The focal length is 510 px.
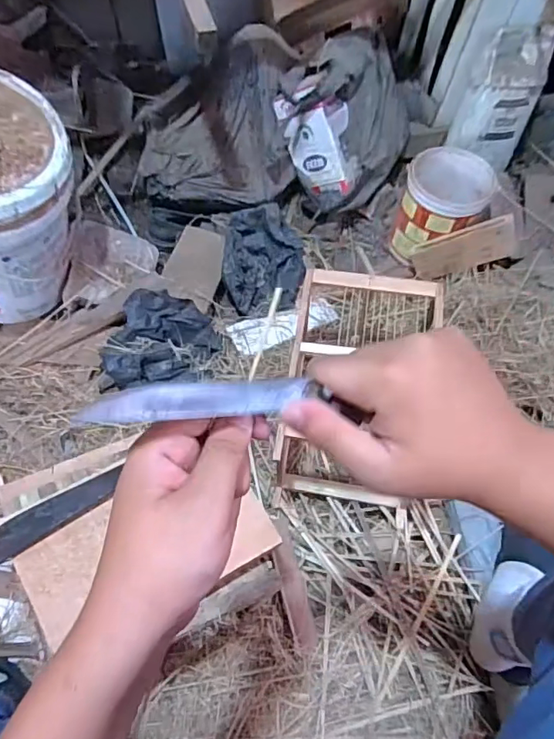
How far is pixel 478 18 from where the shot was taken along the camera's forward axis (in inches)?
45.77

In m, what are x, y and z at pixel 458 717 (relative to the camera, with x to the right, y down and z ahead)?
(0.280, 0.539, 0.725)

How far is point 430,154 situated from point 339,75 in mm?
249

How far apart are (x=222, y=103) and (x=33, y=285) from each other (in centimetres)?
59.6

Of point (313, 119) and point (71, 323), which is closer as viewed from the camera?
point (71, 323)

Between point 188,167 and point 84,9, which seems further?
point 84,9

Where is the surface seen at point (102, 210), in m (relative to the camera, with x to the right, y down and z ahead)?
(-0.407, -0.355, 1.215)

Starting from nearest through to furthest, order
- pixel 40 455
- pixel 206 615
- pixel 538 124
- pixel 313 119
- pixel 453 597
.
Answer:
1. pixel 206 615
2. pixel 453 597
3. pixel 40 455
4. pixel 313 119
5. pixel 538 124

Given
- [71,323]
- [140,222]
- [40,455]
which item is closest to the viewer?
[40,455]

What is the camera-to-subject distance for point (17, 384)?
960 millimetres

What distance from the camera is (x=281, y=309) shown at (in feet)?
3.51

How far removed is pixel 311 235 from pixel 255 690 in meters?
0.94

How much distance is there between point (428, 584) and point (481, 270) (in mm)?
667

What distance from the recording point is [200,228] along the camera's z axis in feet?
3.80

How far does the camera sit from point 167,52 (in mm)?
1430

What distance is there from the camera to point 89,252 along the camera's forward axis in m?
1.06

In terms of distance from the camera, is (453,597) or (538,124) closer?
(453,597)

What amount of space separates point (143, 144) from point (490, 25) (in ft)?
2.55

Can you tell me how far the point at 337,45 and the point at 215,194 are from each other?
0.37 m

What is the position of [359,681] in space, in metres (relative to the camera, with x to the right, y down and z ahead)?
(0.130, 0.492, 0.740)

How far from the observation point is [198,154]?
1.19 meters

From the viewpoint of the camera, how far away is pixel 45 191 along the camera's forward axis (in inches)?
31.56

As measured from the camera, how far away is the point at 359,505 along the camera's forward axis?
860 mm
